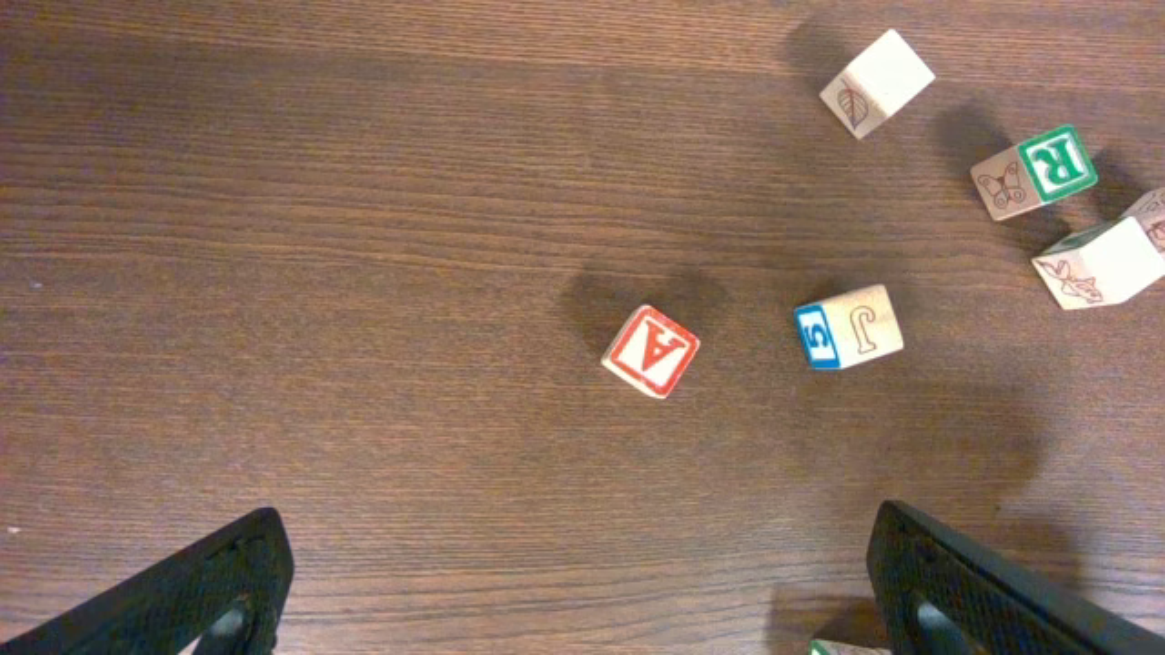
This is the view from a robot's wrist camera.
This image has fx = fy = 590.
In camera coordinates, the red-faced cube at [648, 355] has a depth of 9.8in.
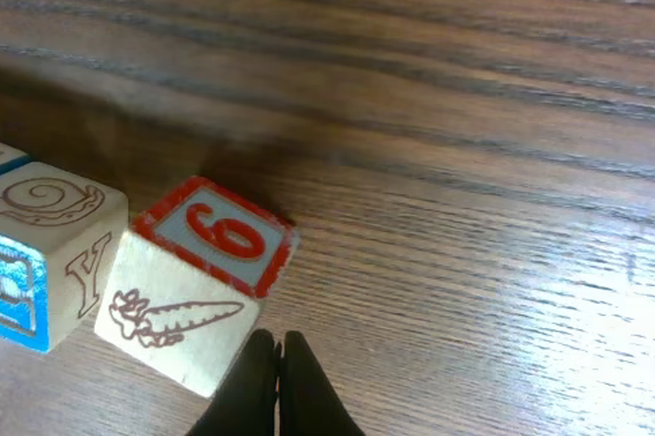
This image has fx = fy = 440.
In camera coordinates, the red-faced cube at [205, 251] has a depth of 3.5in.
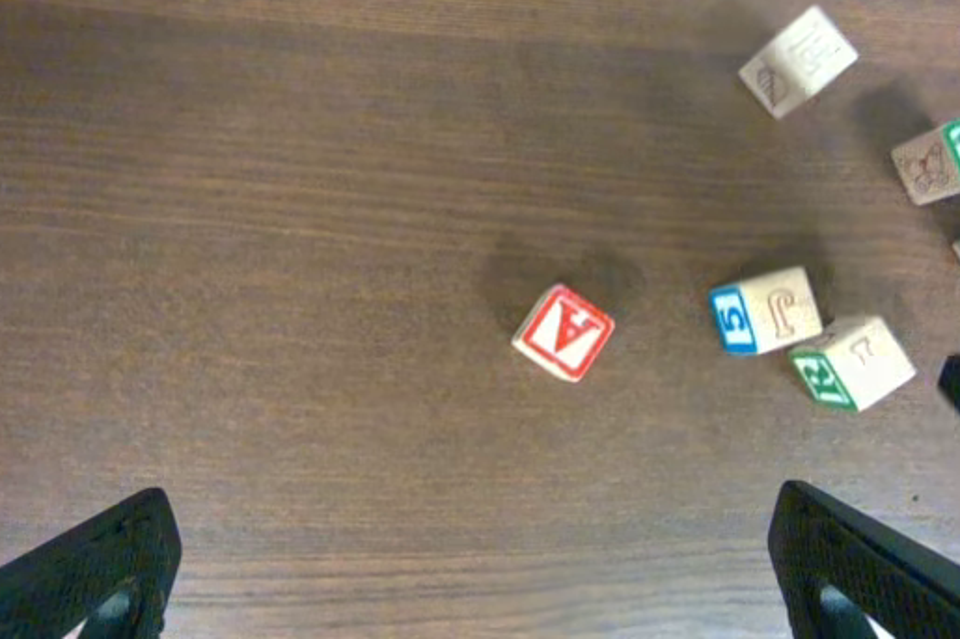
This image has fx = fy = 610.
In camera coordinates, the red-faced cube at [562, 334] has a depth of 9.8in.
